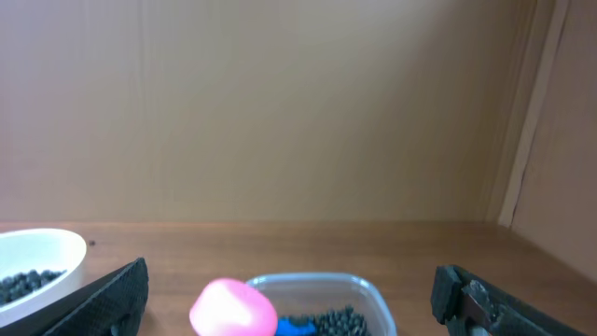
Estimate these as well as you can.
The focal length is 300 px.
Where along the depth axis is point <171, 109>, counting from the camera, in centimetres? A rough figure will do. It's roughly 58 centimetres from the lens.
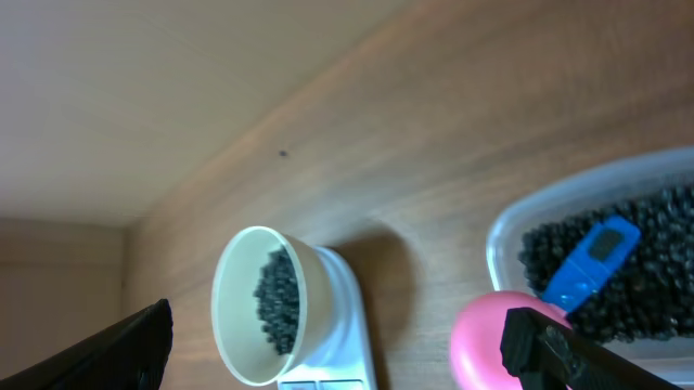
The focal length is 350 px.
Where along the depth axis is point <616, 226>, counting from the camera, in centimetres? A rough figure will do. It's roughly 24 centimetres from the lens.
